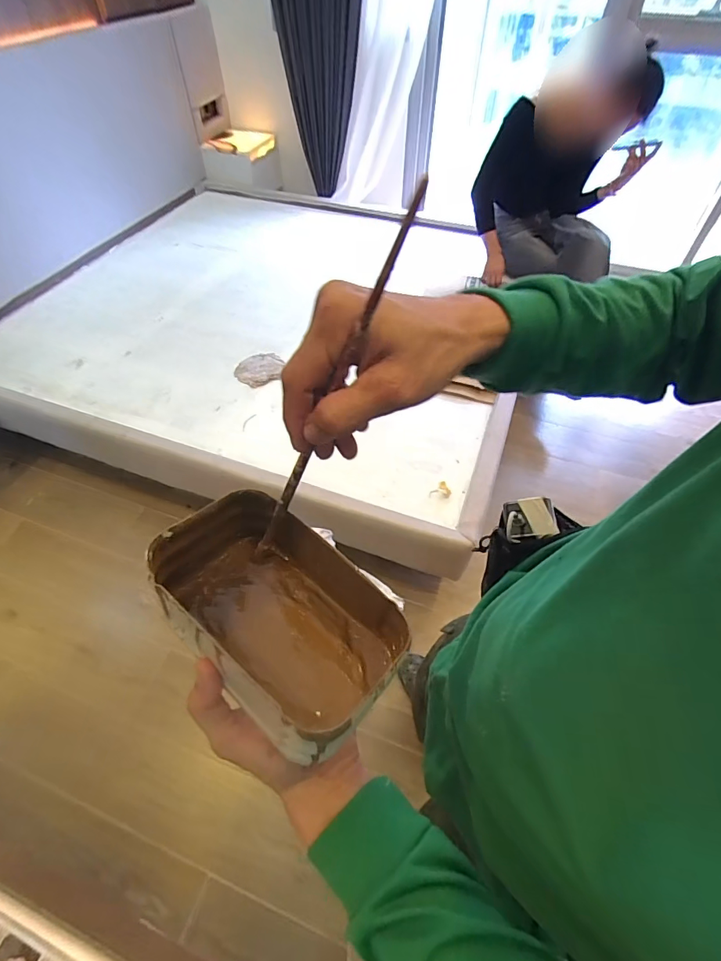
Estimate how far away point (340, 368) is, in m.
0.26
